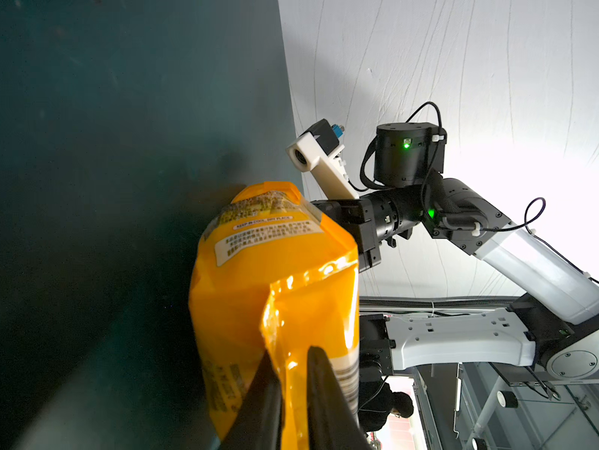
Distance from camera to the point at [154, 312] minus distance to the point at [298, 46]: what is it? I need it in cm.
About -34.6 centimeters
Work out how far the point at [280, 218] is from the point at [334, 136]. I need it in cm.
About 18.1 centimeters
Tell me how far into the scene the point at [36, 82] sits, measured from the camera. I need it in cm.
About 6.3 centimeters
